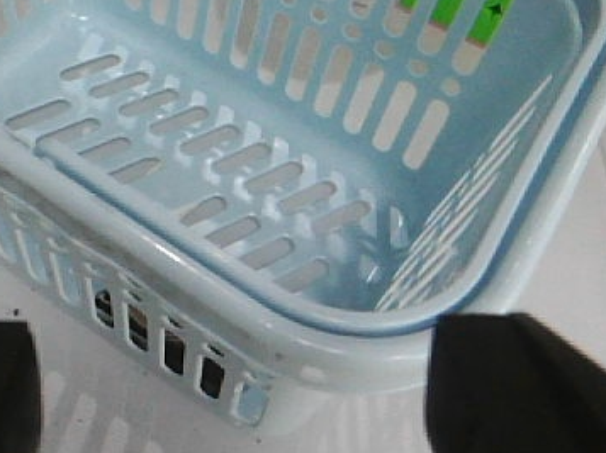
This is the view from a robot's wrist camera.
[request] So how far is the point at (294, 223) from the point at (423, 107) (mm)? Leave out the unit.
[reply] 92
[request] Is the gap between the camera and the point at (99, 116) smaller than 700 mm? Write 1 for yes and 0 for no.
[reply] 1
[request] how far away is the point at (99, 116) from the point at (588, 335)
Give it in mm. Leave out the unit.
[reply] 291
